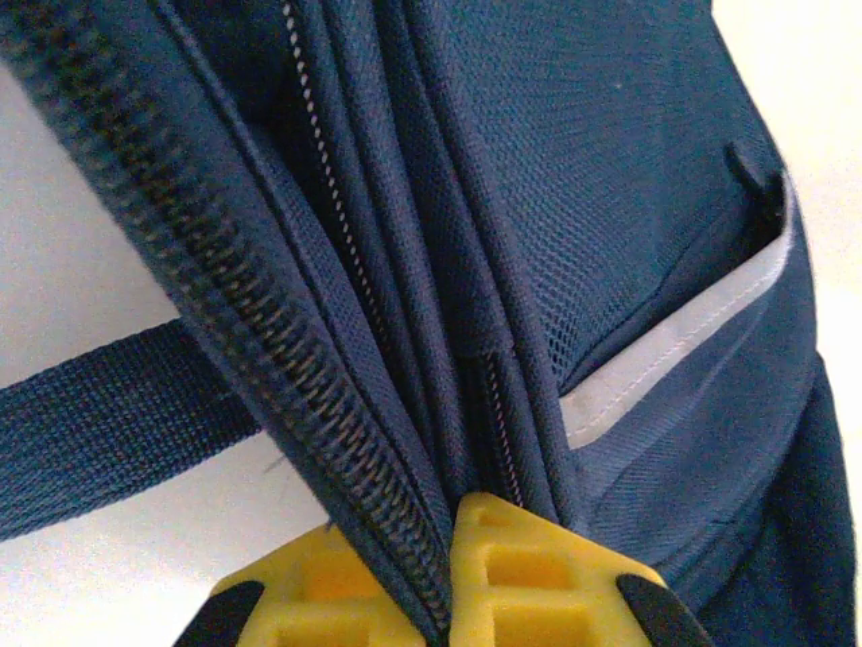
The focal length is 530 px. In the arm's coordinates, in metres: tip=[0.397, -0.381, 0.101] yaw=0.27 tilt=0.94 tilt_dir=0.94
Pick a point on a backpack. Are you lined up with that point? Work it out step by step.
Backpack: at (468, 245)
Spot straight below the gripper: (246, 461)
Error right in the image ≈ -0.006 m (as if seen from straight overhead; perspective puts the point's pixel right of the landing spot)
Error up in the image ≈ 0.045 m
Image right, in the arm's axes = (cos(yaw), sin(yaw)) = (cos(0.27), sin(0.27)) = (0.964, 0.267)
Image up, in the arm's axes = (-sin(yaw), cos(yaw)) = (-0.267, 0.964)
Move = error right · image right + error up · image up = -0.006 · (0.964, 0.267) + 0.045 · (-0.267, 0.964) = (-0.018, 0.042) m
Target = tip + move = (0.397, -0.381) + (-0.018, 0.042) = (0.379, -0.339) m
Distance to move = √((-0.018)² + 0.042²) = 0.046 m
Lined up (within 0.02 m)? 0.046 ≥ 0.02, so no
